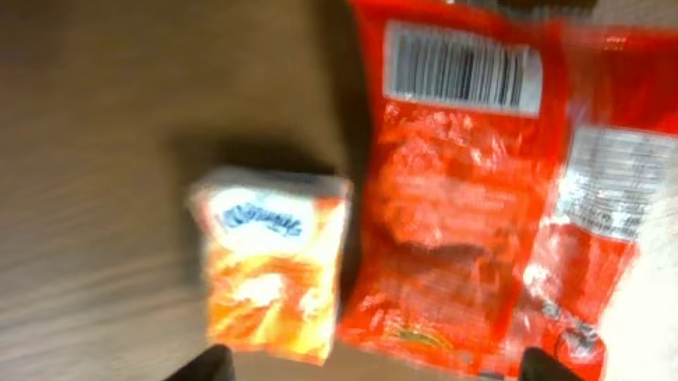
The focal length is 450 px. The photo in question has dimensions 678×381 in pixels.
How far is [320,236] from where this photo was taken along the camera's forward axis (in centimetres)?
15.7

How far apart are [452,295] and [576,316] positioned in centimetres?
4.2

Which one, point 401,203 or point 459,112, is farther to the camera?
point 401,203

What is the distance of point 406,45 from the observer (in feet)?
0.419

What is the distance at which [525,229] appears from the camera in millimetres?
141

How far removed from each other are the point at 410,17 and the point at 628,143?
0.231 ft

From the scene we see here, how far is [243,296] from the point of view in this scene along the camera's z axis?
0.560ft

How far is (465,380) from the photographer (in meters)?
0.227

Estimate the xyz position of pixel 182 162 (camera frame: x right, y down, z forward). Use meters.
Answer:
(-0.059, -0.010, 0.177)

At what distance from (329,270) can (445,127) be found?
66mm

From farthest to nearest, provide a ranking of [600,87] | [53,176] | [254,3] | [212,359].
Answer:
[53,176] > [254,3] > [600,87] > [212,359]

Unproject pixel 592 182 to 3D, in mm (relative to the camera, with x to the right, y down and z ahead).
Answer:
(73, -2, 125)

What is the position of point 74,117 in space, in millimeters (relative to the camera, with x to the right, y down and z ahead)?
(-95, -26, 171)

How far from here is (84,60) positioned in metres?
0.162

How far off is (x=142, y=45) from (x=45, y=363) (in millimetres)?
164

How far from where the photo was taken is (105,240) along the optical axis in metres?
0.193

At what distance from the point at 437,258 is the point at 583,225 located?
0.051 metres

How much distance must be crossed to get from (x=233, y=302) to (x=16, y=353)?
0.128 meters

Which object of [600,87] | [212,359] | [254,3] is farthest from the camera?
[254,3]

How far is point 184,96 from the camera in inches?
6.55

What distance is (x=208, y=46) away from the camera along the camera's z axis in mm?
159

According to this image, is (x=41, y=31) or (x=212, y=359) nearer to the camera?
(x=212, y=359)

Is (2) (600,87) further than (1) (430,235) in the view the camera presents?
No
